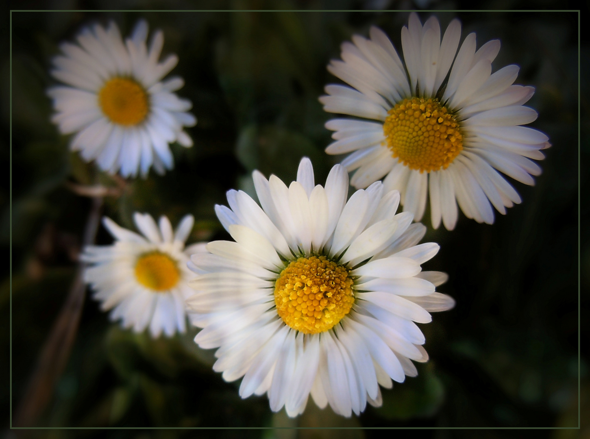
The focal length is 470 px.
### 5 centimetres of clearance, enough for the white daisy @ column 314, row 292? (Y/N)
Y

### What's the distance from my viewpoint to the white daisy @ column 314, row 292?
~4.3 centimetres

